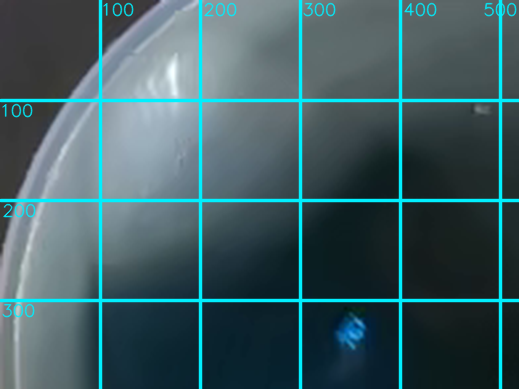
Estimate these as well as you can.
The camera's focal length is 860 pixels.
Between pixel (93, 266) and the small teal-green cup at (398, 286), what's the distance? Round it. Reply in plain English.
It's about 6 cm.
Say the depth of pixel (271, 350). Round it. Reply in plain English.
I'd estimate 14 cm.
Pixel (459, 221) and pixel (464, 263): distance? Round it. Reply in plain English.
approx 1 cm
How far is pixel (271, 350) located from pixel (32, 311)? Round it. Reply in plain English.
Around 7 cm, point to point.
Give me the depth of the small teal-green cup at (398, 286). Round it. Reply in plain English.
It's about 14 cm away.
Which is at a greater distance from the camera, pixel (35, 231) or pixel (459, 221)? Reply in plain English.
Pixel (459, 221) is farther.
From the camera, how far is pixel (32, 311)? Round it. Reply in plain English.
It's about 8 cm away.
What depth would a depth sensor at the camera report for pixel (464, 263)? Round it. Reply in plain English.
Looks like 13 cm.
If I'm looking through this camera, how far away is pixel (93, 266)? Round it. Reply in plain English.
Somewhere near 9 cm.
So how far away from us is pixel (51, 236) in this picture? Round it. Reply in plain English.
Maybe 8 cm.
